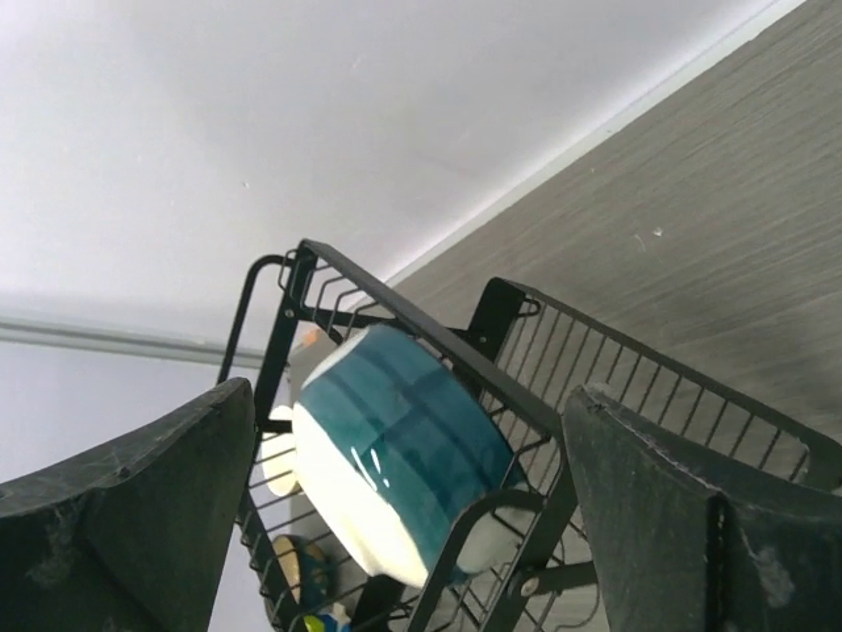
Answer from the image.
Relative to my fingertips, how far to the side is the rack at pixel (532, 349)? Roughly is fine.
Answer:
Right 4 in.
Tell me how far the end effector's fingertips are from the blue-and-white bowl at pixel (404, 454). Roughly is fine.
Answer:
About 2 in.
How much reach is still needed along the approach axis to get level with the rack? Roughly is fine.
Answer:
About 10 in.
